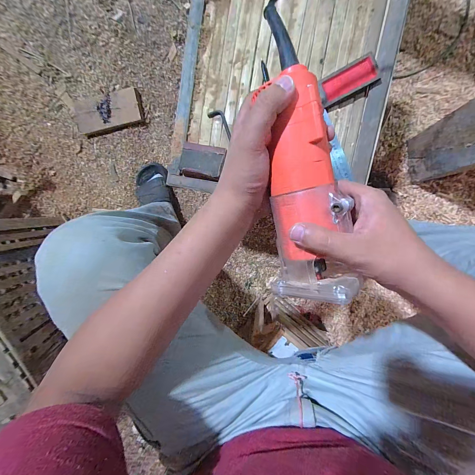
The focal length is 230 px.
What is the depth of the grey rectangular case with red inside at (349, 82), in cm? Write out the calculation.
Opposite edges: (320, 97), (378, 69)
True size ~ 9.8 cm
Apparent size = sqrt((378 - 320)**2 + (97 - 69)**2) = 64 px
Distance = focal length * true size / apparent size = 230 * 9.8 / 64 = 35.2 cm
